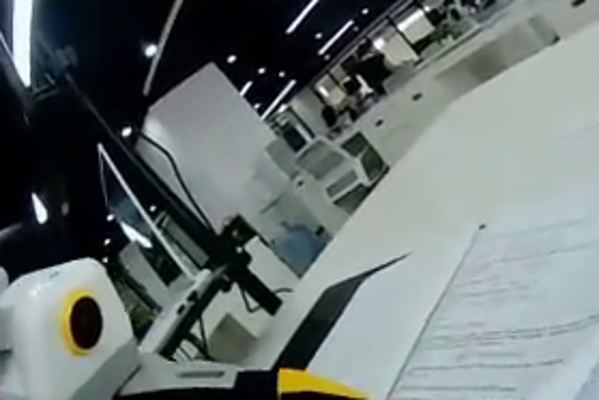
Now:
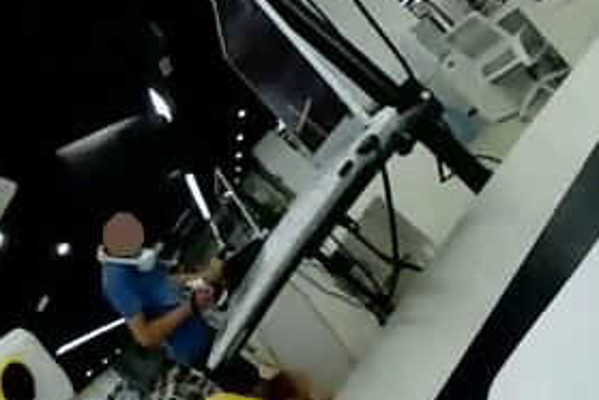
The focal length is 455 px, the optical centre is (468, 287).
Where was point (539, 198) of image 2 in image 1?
[292, 326]
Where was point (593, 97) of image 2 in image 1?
[340, 253]
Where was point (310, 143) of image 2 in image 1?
[166, 276]
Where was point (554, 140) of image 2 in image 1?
[312, 285]
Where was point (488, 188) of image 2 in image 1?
[276, 316]
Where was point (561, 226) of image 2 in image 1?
[293, 343]
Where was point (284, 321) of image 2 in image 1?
out of view
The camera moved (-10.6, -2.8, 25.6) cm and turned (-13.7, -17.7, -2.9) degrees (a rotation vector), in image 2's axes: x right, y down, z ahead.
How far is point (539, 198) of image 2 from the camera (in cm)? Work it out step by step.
Same point in image 1: (292, 326)
Lens distortion: too large to triangulate
Estimated depth ≈ 36.0 cm
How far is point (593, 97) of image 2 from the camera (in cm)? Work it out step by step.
Same point in image 1: (340, 253)
Lens distortion: too large to triangulate
Estimated depth ≈ 42.4 cm
